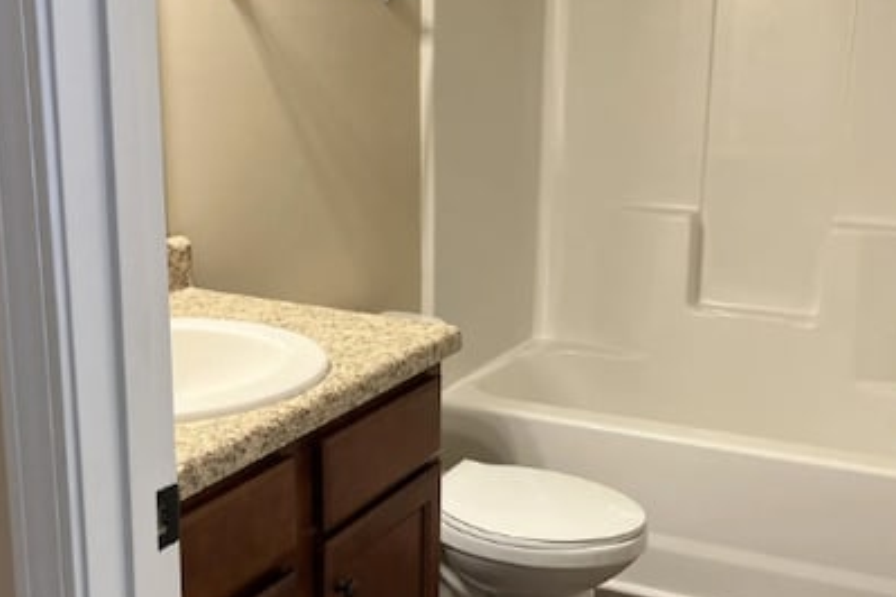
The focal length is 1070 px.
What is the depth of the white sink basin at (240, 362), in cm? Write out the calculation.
Edge pixels: (172, 369), (329, 363)
Actual size ≈ 23.5 cm
Size in the image = sqrt((329 - 172)^2 + (369 - 363)^2) = 157 px
Depth = focal length * actual size / size in the image = 1070 * 23.5 / 157 = 160.2 cm
